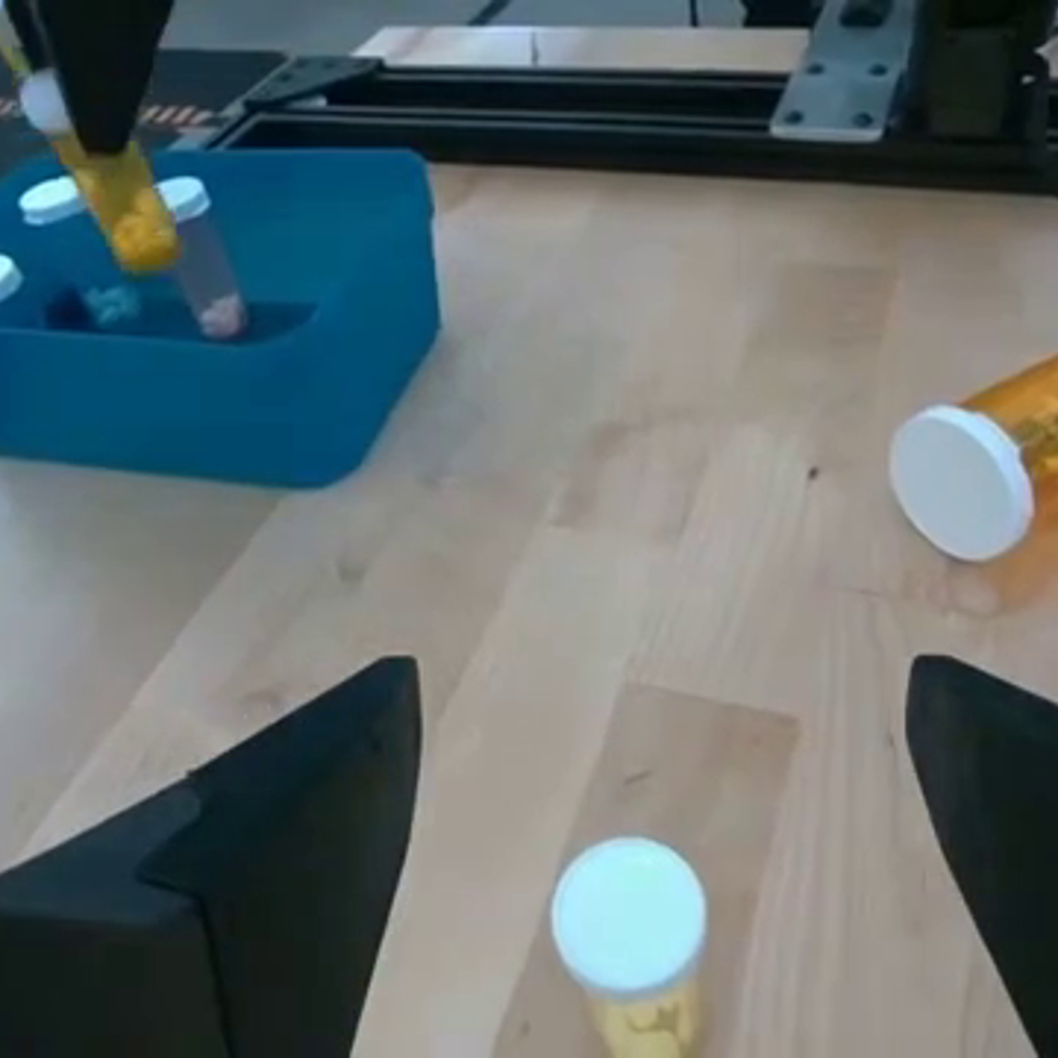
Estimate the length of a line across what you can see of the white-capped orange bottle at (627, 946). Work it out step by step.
Actual span: about 2.4 cm
Endpoints: (556, 946), (703, 946)
Apparent span = 703 - 556 = 147 px
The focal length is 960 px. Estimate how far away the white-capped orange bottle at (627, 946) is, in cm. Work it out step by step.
Distance from the camera = focal length * actual span / apparent span = 960 * 2.4 / 147 = 15.7 cm
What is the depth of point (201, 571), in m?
0.312
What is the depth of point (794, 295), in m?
0.376
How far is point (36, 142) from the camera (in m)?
2.705
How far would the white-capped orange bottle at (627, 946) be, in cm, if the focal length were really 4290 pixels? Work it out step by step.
Distance from the camera = focal length * actual span / apparent span = 4290 * 2.4 / 147 = 70.0 cm
